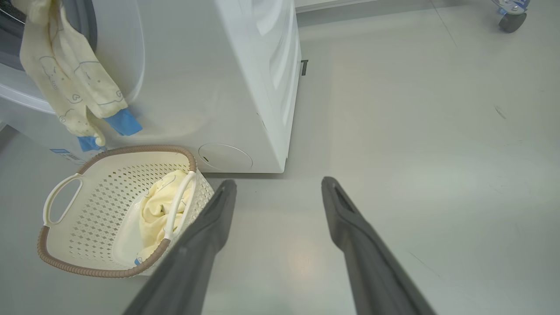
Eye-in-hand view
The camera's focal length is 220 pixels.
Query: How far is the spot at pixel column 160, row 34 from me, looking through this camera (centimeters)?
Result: About 21.9 cm.
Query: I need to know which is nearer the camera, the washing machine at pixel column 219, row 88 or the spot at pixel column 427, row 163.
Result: The washing machine at pixel column 219, row 88.
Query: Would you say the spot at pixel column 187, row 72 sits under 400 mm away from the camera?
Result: Yes.
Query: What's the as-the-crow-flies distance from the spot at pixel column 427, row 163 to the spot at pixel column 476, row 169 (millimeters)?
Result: About 82 mm.
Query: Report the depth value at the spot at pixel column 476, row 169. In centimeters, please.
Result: About 38.6 cm.
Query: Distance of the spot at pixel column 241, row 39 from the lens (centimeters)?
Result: About 24.0 cm.
